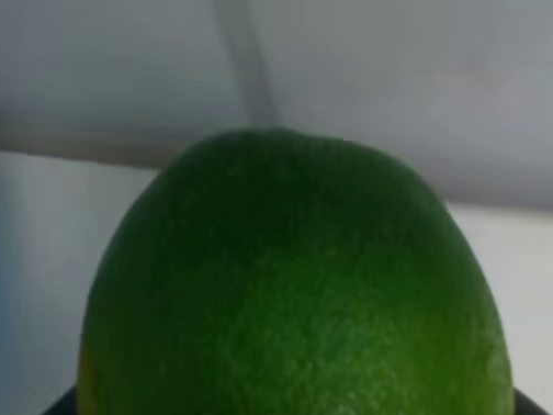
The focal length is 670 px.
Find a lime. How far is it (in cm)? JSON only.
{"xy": [295, 341], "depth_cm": 7.4}
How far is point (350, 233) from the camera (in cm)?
8.1
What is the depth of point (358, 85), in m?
0.209
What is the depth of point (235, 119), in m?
0.241
